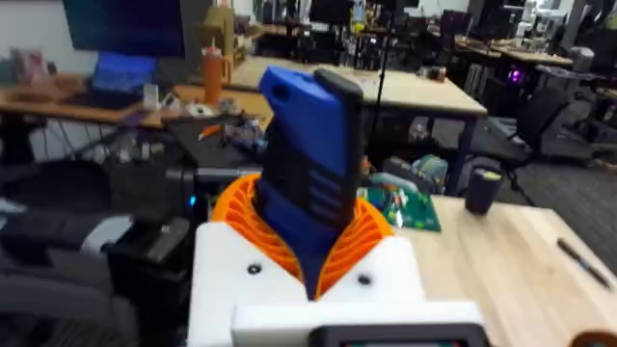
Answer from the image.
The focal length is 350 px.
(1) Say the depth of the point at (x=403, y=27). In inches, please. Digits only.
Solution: 206.5
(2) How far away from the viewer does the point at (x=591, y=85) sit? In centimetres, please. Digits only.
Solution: 337.3
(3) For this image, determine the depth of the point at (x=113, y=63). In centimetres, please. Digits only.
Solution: 187.2
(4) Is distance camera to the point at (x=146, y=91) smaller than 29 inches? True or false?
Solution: false
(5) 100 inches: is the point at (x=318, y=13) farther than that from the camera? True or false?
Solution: true
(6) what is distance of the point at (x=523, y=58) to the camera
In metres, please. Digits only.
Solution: 3.553
